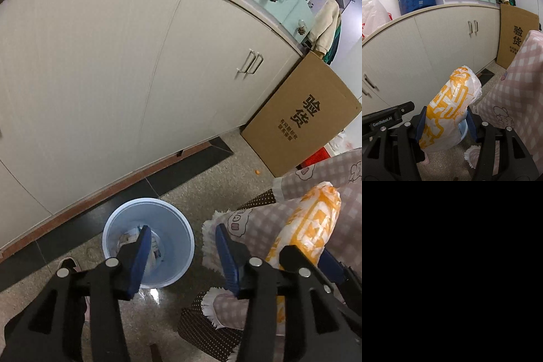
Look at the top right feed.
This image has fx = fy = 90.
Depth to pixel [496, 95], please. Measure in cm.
I'd say 17 cm.

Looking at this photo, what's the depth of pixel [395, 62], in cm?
Around 33 cm.

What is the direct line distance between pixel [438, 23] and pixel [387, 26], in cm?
Looks like 26 cm.

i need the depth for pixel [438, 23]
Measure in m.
It's 0.34 m away.

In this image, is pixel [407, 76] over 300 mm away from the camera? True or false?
true

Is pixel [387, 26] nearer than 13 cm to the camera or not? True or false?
false

